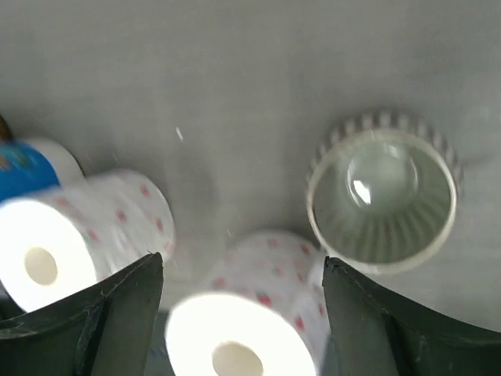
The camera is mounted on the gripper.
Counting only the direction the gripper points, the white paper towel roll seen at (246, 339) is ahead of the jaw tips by 0.5 centimeters.
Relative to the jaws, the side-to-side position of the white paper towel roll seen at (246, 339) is 0.3 centimeters right.
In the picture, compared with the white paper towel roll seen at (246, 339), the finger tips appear higher.
